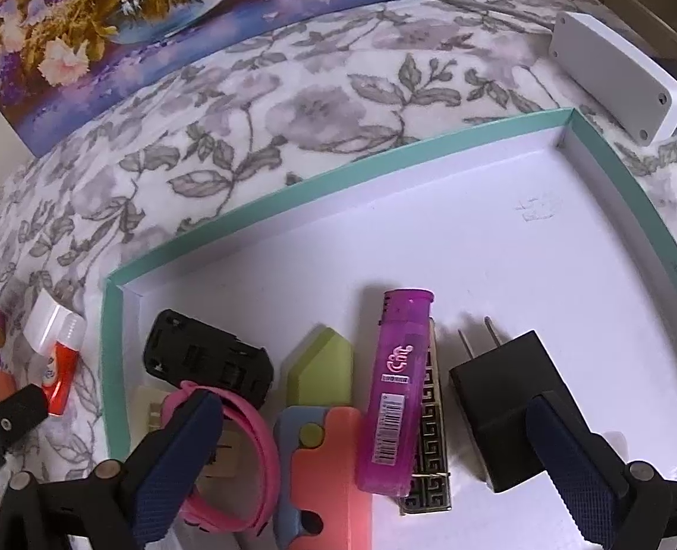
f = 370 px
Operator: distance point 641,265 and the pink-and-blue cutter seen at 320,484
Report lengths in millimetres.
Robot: 183
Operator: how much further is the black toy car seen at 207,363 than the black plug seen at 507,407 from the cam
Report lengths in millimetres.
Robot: 41
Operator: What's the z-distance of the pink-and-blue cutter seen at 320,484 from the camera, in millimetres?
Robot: 123
